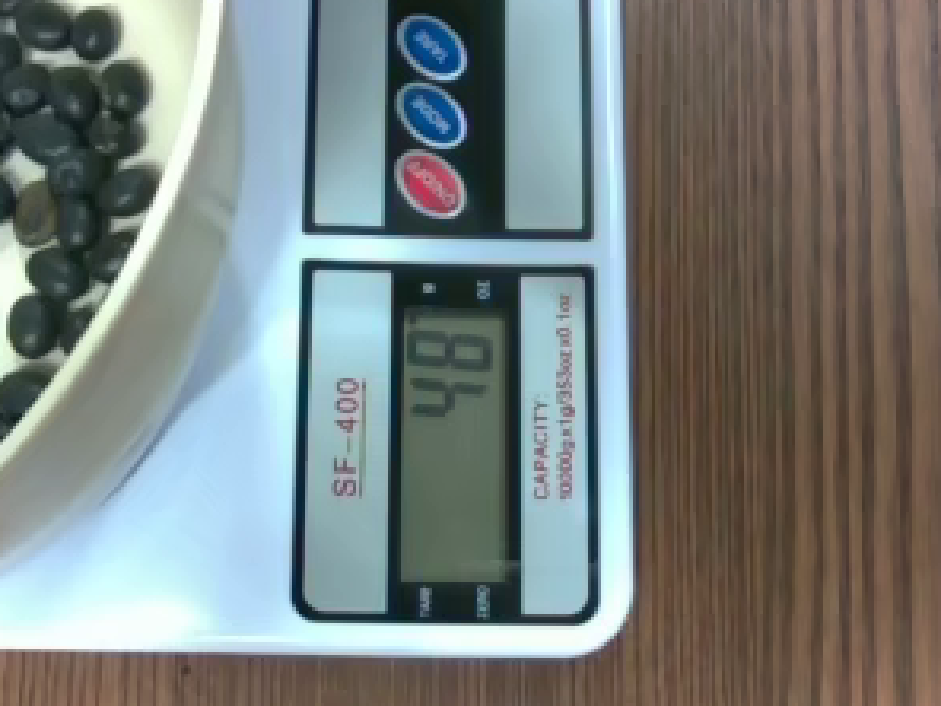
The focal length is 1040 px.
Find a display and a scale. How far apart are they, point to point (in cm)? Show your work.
Display: pixel (456, 341), depth ≈ 19.6 cm
Scale: pixel (370, 507), depth ≈ 19.1 cm
Difference across the image ≈ 3.5 cm
Depth difference = 19.6 − 19.1 = 0.5 cm
Straight-line distance = √(difference across the image² + depth difference²) = √(3.5² + 0.5²) = 3.5 cm
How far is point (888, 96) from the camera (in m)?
0.216
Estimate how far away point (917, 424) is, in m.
0.205
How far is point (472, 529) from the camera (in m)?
0.191
